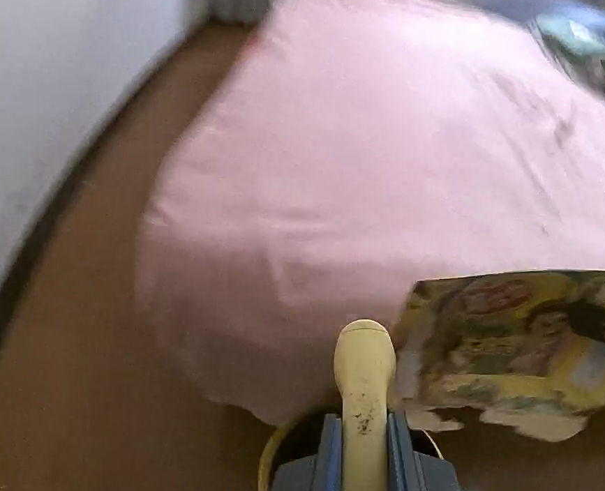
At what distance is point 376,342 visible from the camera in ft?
0.471

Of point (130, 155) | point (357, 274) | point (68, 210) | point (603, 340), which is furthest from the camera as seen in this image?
point (130, 155)

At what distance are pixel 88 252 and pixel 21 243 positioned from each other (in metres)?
0.204

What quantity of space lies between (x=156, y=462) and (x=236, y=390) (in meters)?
0.293

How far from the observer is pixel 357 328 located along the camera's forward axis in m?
0.151

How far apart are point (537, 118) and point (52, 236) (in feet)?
4.515

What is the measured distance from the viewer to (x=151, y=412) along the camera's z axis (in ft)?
2.527

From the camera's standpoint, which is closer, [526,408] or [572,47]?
[526,408]

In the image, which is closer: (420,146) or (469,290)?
(469,290)

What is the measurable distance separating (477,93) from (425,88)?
18.3 centimetres

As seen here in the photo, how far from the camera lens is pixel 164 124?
1553 millimetres

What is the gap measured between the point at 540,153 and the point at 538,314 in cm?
77.3

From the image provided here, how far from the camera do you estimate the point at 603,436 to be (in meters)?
0.738

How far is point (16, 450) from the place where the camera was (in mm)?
674

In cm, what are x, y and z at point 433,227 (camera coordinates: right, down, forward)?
(17.9, -2.8, 57.2)

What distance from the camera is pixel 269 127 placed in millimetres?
706

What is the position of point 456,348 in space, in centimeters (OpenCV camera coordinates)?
(9.2, 6.1, 24.1)

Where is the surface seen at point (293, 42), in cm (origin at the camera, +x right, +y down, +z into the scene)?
(-3.8, -54.5, 105.4)

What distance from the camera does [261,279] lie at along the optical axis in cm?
48.8

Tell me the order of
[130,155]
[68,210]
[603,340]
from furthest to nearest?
[130,155] → [68,210] → [603,340]

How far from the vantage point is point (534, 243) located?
1.886ft

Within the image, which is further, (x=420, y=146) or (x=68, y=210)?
(x=68, y=210)

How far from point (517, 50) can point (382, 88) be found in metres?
0.970
